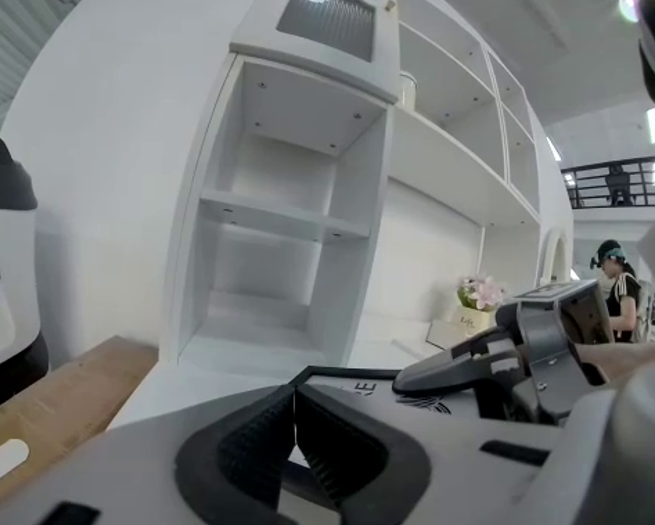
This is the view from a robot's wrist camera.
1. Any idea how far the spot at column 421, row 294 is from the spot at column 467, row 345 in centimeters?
59.0
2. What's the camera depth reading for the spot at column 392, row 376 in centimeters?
18.9
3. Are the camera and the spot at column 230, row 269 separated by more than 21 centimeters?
yes
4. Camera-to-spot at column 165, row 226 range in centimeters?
42.6
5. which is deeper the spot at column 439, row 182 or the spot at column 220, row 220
spot at column 439, row 182
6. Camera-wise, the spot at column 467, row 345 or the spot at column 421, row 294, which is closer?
spot at column 467, row 345
